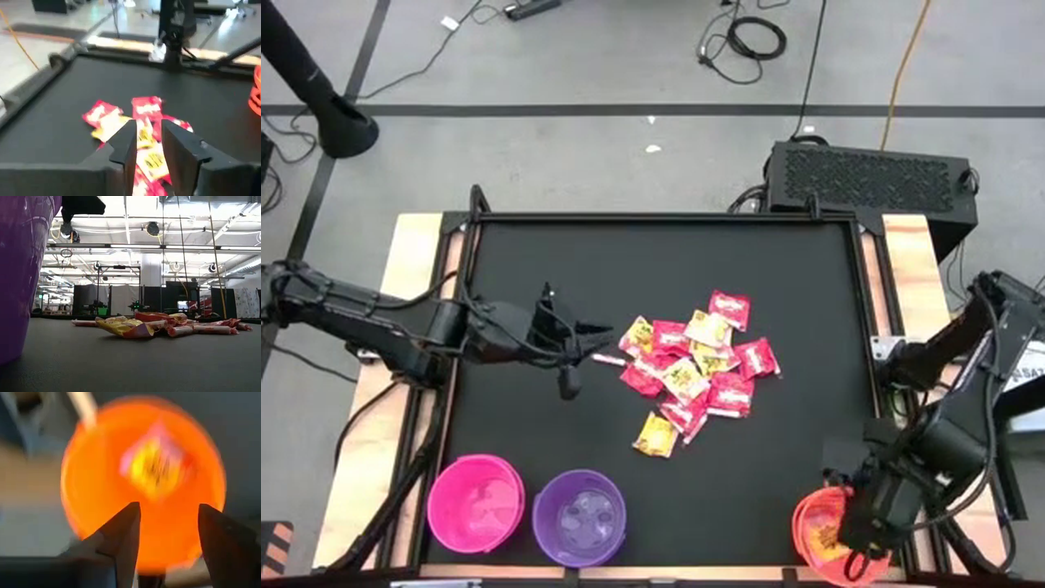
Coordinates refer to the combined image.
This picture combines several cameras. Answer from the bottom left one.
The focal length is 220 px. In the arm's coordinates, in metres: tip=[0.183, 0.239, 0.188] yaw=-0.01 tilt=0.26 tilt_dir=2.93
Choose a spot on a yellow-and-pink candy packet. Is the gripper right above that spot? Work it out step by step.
Yellow-and-pink candy packet: at (155, 466)
Where the gripper would land: (198, 443)
Error right in the picture ≈ -0.046 m
Error up in the picture ≈ -0.021 m
Picture right, in the arm's axes = (cos(yaw), sin(yaw)) = (cos(-0.01), sin(-0.01)) = (1.000, -0.010)
Picture up, in the arm's axes = (-sin(yaw), cos(yaw)) = (0.010, 1.000)
Move = error right * picture right + error up * picture up = -0.046 * (1.000, -0.010) + (-0.021) * (0.010, 1.000) = (-0.046, -0.021) m
Target = tip + move = (0.183, 0.239) + (-0.046, -0.021) = (0.137, 0.218) m
Length of the move = sqrt((-0.046)^2 + (-0.021)^2) = 0.051 m
Lined up (within 0.02 m)? 0.051 >= 0.02, so no
